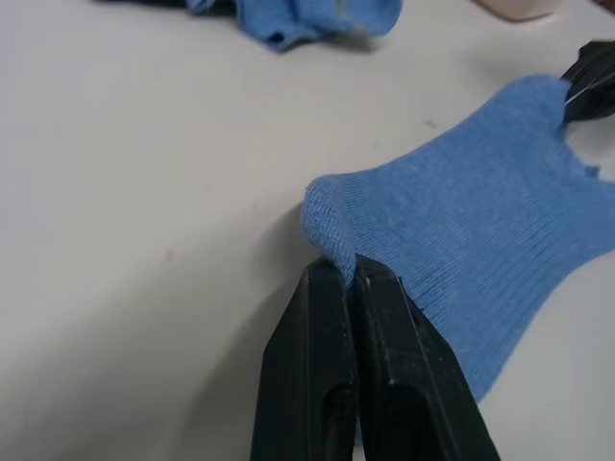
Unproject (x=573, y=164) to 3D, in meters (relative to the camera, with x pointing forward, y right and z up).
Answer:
(0.189, 0.133, 0.032)

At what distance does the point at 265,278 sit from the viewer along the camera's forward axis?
108 mm

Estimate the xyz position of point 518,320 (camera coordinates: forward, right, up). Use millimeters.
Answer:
(125, 70, -31)

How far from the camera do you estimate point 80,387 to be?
8.0cm

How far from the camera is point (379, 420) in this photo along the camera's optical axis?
60 mm

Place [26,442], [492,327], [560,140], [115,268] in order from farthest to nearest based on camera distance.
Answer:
[560,140], [492,327], [115,268], [26,442]

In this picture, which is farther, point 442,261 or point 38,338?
point 442,261

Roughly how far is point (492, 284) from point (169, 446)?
4.22 inches

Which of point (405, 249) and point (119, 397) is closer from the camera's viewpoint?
point (119, 397)

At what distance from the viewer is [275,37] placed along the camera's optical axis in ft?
0.617

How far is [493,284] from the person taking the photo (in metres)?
0.128

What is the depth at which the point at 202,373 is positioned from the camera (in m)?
0.090

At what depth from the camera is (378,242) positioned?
0.119m

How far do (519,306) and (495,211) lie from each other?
4.0cm

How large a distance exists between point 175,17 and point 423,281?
0.159 meters

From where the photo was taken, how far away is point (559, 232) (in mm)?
158

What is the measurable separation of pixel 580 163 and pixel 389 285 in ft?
0.569

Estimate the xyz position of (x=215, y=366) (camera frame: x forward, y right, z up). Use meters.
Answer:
(0.091, -0.022, -0.033)

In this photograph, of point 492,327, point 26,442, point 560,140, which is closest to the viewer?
point 26,442

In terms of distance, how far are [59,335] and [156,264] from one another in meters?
0.027

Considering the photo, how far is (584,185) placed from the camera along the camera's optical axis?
181mm

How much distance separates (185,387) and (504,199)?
5.50 inches
